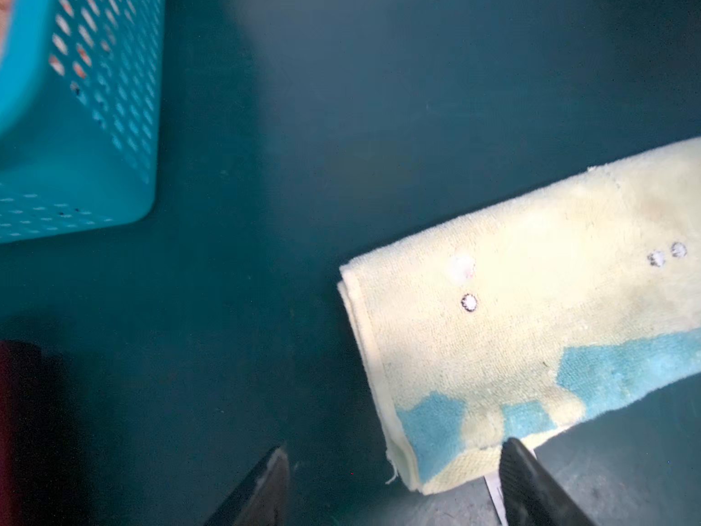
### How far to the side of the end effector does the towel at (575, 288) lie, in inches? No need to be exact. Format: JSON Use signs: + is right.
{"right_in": 4}

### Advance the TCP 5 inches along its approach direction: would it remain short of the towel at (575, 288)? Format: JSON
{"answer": false}

